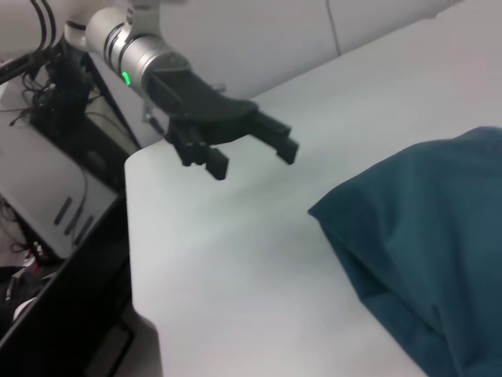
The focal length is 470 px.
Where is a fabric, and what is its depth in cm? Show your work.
Location: (412, 228)
Edge pixels: (405, 149), (405, 350)
Size in pixels = 350 - 149 = 201 px
Actual size ≈ 16.7 cm
Depth = focal length * actual size / size in pixels = 470 * 16.7 / 201 = 39.0 cm
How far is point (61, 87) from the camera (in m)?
1.296
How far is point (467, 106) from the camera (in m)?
0.583
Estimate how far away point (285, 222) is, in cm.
53.3
